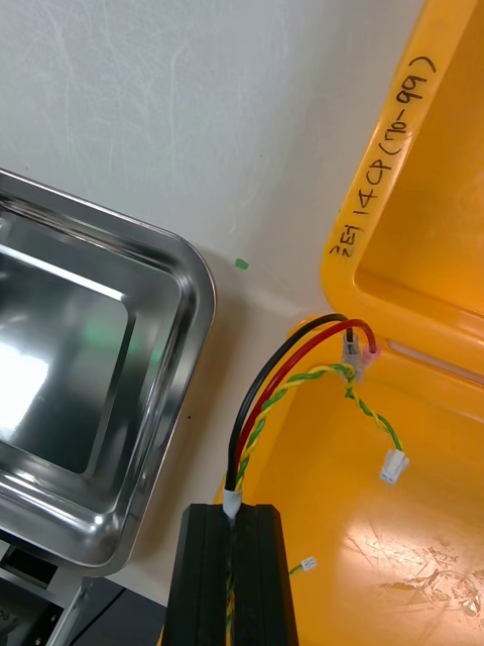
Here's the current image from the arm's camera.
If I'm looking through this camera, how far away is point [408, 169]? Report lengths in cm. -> 21.3 centimetres
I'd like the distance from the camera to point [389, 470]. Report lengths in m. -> 0.251 metres
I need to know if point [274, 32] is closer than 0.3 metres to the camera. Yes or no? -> yes
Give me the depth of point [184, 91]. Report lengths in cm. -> 22.6 centimetres
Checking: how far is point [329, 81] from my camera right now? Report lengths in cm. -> 21.2 centimetres
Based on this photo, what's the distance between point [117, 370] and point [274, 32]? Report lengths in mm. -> 224 millimetres
